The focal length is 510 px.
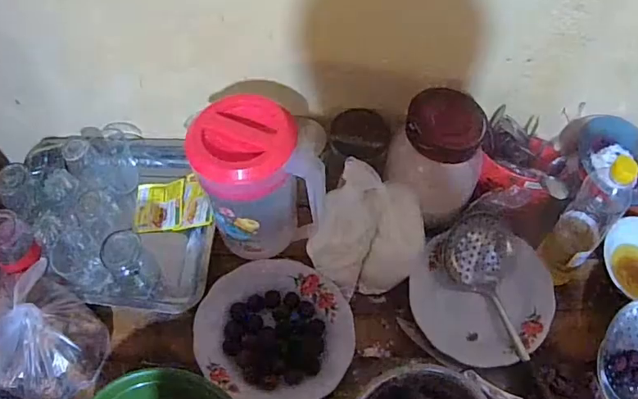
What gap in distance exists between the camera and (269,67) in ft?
2.20

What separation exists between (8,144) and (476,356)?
91.1 centimetres

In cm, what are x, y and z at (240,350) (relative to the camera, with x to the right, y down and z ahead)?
(-10.7, 19.8, 64.7)

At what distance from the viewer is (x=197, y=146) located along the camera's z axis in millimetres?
569

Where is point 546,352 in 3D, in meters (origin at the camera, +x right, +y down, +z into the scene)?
(0.322, 0.218, 0.646)

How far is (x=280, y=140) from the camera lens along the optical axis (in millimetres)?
564

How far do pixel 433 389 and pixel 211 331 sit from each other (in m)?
0.30

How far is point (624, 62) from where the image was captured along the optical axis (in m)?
0.60

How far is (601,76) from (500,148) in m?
0.19

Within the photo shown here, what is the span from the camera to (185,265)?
2.434ft

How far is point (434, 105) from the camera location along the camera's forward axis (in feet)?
2.09

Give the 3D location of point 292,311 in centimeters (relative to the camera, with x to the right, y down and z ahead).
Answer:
(-3.8, 15.2, 68.2)

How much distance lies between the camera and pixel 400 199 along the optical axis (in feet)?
2.13

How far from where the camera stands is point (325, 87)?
0.69 m

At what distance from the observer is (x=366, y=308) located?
704mm

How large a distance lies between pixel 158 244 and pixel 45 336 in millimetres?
238
